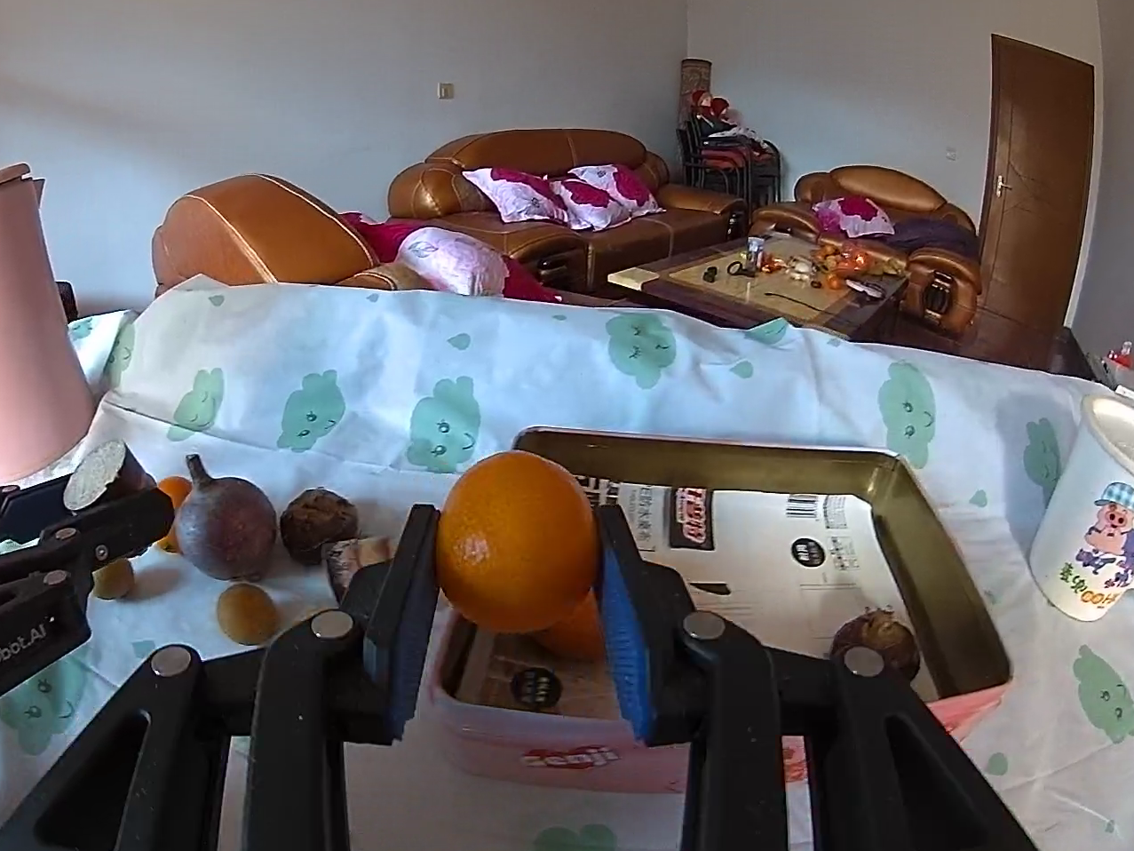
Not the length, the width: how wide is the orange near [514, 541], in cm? Maybe 3.3 cm.
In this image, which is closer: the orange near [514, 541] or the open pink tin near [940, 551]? The orange is closest.
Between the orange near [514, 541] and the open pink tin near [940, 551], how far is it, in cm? approx 20.3 cm
